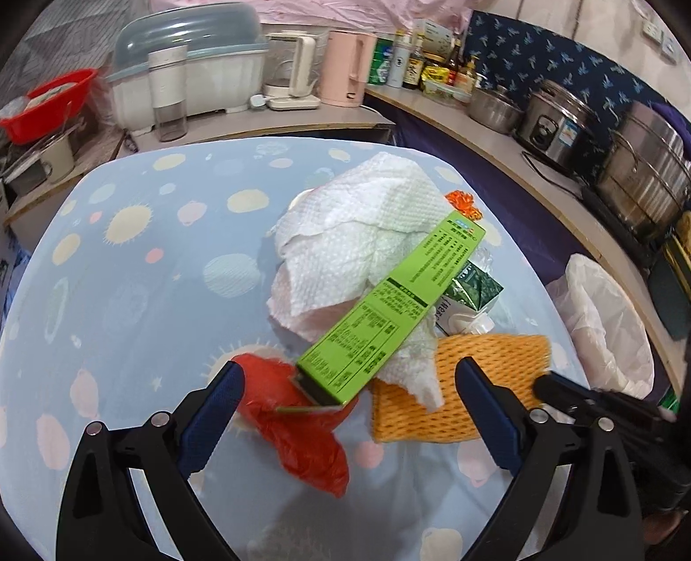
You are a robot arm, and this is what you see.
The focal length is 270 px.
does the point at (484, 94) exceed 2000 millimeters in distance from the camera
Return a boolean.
false
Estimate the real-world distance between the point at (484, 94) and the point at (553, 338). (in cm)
76.3 centimeters
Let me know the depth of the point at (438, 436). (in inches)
5.7 inches
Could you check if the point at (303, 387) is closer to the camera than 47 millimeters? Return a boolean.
false
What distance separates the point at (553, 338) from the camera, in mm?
241 millimeters
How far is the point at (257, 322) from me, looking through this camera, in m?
0.191 meters
